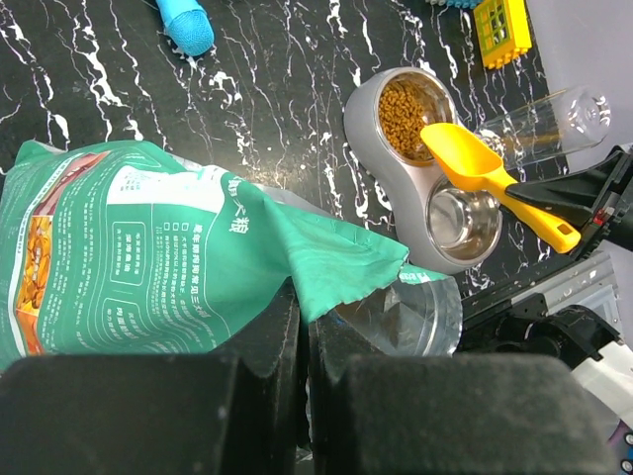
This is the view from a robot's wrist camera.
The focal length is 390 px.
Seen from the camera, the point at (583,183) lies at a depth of 0.397 m.
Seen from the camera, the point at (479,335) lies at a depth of 0.602 m.
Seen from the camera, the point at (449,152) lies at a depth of 0.481 m.
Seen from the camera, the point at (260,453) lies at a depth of 0.050 m.
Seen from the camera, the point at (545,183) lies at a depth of 0.404 m.
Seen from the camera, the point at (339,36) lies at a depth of 0.535 m.
